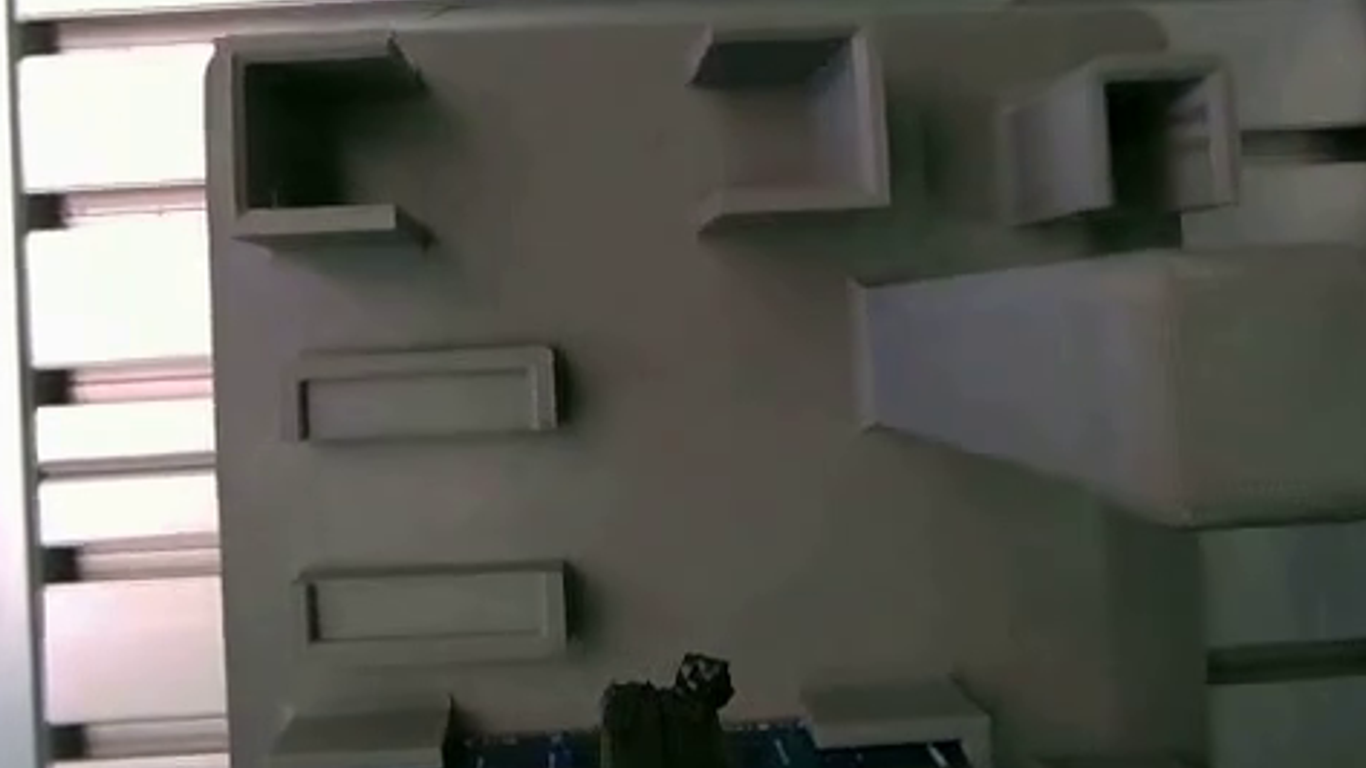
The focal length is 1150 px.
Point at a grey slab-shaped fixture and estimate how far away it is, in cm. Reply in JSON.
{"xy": [1211, 391], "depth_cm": 11.5}
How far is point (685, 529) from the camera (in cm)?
25.2
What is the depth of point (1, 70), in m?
0.26
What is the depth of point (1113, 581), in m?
0.26
